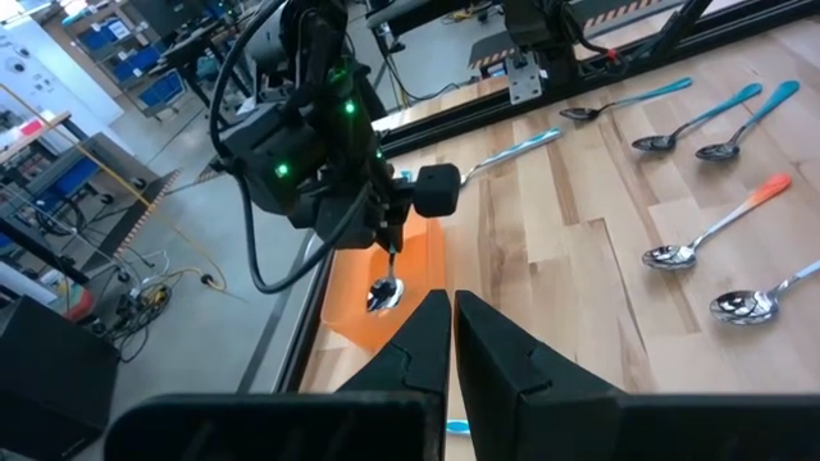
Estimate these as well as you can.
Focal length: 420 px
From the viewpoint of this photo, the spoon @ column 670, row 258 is 37.2cm away.
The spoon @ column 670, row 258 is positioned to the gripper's right.
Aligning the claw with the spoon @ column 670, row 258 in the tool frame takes 22.1cm to the right and 9.2cm down.
